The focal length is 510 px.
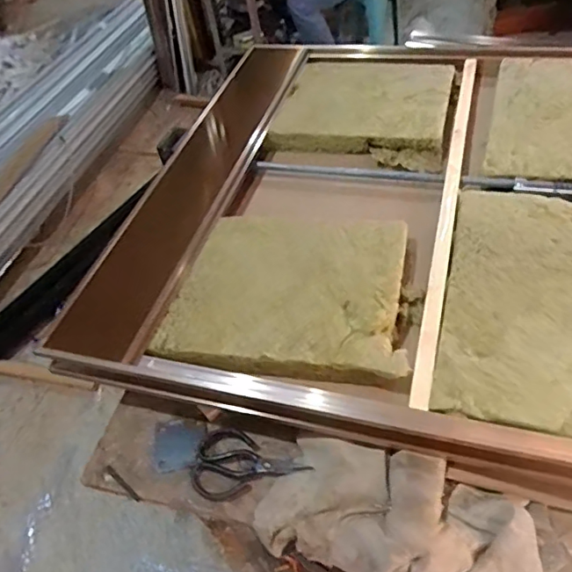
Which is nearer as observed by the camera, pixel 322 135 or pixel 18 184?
pixel 322 135

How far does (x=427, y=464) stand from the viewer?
645 millimetres

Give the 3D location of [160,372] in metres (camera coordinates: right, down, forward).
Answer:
(-0.185, 0.128, 0.752)

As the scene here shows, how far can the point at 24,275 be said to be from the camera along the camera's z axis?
8.290ft

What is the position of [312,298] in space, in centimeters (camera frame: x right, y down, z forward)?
(4.1, 1.9, 79.6)

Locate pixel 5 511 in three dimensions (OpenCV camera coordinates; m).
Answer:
(-0.938, 0.756, 1.707)

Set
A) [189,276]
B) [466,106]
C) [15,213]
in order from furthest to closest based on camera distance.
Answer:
1. [15,213]
2. [466,106]
3. [189,276]

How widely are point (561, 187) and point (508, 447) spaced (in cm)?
53.0

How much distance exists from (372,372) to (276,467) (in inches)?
7.95

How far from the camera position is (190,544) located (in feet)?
5.014

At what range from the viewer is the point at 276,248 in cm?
89.2

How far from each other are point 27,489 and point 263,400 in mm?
1462

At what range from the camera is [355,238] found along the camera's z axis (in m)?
0.885

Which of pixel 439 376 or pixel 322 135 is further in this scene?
pixel 322 135

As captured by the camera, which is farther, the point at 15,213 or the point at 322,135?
the point at 15,213

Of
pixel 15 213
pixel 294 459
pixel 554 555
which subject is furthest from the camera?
pixel 15 213

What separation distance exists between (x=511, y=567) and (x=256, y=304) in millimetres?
486

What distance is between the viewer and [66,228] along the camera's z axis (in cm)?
270.8

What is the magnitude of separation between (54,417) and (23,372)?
0.262 m

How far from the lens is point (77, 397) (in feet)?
6.609

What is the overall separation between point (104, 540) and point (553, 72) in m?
1.802

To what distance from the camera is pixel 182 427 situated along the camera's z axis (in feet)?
2.698

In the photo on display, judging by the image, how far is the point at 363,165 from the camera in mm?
1083
